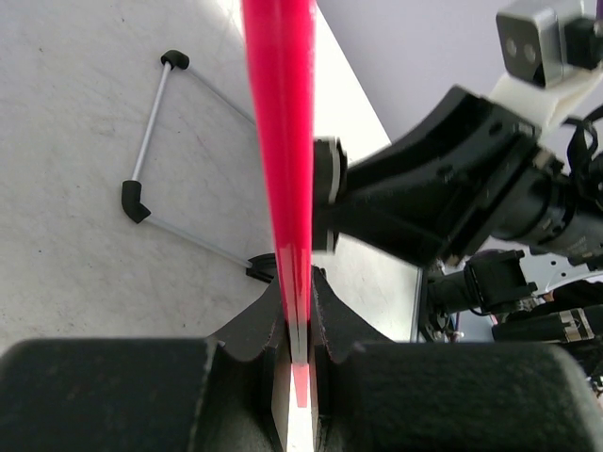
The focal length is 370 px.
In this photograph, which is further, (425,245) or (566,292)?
(566,292)

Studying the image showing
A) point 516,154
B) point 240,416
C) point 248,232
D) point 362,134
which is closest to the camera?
point 240,416

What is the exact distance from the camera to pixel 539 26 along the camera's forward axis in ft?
0.61

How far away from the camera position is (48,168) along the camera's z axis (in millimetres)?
180

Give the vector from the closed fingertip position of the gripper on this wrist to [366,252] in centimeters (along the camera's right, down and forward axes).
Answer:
(7.9, 0.9, 31.5)

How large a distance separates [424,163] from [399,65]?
0.57 meters

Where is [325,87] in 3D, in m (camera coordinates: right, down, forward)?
(0.031, -0.216, 0.549)

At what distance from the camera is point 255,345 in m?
0.07

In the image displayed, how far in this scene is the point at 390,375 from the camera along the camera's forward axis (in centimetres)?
3.1

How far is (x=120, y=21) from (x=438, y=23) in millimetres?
610

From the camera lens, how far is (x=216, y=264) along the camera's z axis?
251 millimetres

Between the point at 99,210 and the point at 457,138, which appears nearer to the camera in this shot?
the point at 99,210

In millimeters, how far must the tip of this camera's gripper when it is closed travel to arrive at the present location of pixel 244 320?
61

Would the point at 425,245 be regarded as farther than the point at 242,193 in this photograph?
No

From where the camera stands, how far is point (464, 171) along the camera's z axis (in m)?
0.20

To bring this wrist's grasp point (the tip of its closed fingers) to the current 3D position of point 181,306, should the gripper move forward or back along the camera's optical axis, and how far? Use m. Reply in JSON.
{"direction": "forward", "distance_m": 0.068}

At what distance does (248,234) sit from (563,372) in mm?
265

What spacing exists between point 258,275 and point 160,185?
3.68 inches

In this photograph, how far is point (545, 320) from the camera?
741 mm

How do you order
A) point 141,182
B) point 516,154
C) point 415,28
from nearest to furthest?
point 516,154 → point 141,182 → point 415,28

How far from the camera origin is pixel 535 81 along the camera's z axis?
0.676 ft

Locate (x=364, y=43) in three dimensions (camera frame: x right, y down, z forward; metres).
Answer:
(0.117, -0.372, 0.726)

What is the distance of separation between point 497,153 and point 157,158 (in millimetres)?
202

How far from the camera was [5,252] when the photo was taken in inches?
6.14

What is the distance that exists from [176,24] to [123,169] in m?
0.15

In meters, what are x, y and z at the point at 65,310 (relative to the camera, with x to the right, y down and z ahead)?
(-0.110, 0.036, 0.168)

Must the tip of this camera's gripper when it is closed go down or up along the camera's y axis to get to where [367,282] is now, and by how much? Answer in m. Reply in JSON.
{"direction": "down", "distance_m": 0.042}
